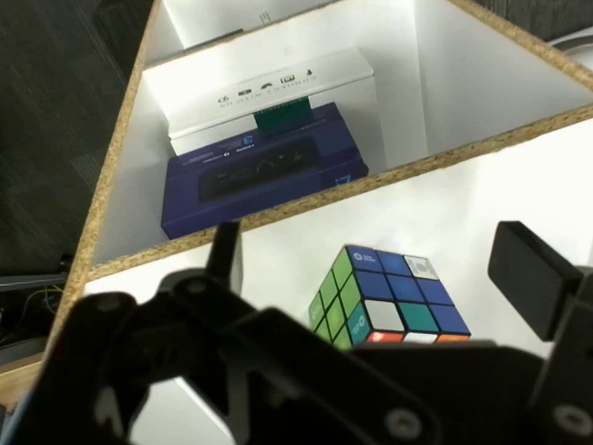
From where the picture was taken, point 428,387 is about 0.08m away.
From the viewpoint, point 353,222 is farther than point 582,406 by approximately 0.17m.
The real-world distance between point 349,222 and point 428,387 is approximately 0.16m.
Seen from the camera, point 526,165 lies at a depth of 0.23m.
